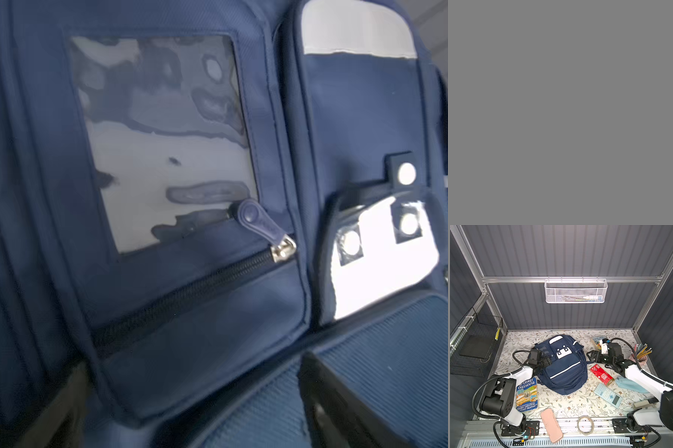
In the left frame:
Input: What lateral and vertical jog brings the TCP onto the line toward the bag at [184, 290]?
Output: 0.2 cm to the left; 1.4 cm up.
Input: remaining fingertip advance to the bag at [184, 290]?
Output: ~2.5 cm.
